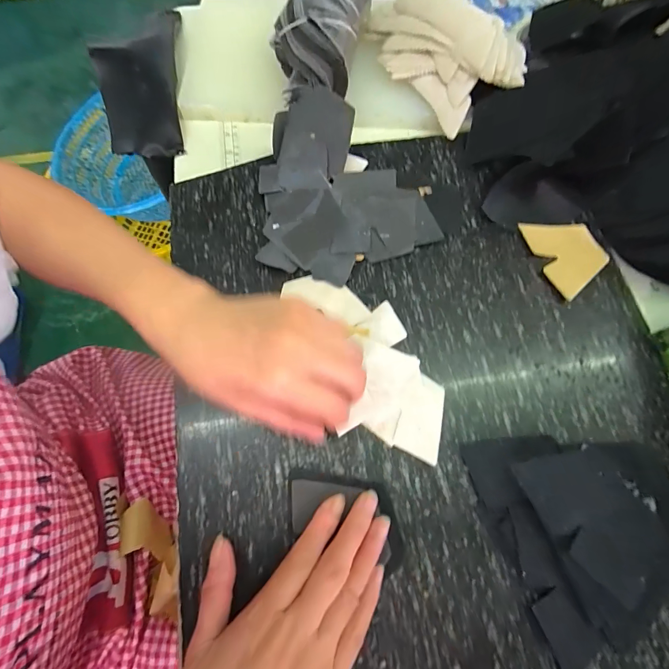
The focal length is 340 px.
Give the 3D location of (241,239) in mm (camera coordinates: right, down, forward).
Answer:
(-86, -87, 316)

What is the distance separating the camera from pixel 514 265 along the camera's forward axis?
1.030 ft

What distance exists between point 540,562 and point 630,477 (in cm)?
8.8

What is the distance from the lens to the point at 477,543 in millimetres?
237

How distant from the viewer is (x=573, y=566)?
0.710ft

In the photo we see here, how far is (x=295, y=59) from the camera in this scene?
0.34 m

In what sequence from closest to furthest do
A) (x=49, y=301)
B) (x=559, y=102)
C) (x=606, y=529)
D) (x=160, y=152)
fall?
(x=606, y=529), (x=559, y=102), (x=160, y=152), (x=49, y=301)

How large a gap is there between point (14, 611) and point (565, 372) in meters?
0.39

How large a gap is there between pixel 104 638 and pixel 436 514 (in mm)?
300

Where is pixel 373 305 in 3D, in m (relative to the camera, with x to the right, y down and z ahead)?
(0.034, -0.025, 0.296)

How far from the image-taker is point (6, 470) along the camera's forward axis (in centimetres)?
19.0

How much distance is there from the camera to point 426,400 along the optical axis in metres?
0.27

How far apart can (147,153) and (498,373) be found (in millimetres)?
399

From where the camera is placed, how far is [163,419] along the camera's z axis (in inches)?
14.39

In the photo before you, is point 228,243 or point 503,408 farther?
point 228,243

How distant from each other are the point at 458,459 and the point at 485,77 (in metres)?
0.37

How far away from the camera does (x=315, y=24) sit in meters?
0.33

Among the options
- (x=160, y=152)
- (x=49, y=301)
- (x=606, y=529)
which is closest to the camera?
(x=606, y=529)

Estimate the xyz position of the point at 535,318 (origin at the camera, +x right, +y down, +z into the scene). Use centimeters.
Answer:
(17.4, -1.4, 29.7)

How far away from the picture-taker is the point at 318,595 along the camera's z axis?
0.20 m

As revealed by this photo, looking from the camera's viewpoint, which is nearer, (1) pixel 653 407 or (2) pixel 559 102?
(1) pixel 653 407

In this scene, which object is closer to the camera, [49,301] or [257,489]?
[257,489]

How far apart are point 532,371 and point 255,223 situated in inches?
10.84
